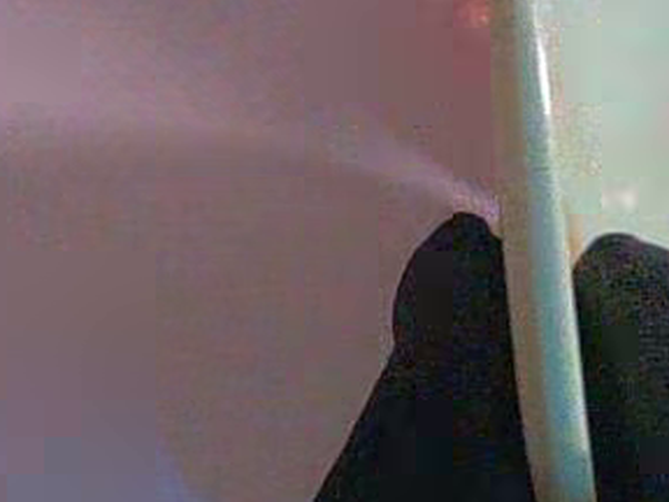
Find the real distance, not the image one, between the point at <526, 201> and the point at <595, 321>. Answer in cm. Format: JSON Answer: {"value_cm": 1.1}
Find the real distance, not the image one, between the point at <649, 491> and the point at <535, 407>. Answer in cm. Format: JSON Answer: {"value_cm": 1.0}
Find the real distance, not the image one, between the point at <486, 384> and the point at <616, 496>. Answer in cm. Format: JSON Answer: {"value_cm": 1.2}
distance camera the point at <526, 201>
Answer in cm. Format: JSON Answer: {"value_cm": 7.2}
Are the camera and the point at <649, 491> separated by more than 10cm? Format: JSON Answer: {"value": false}
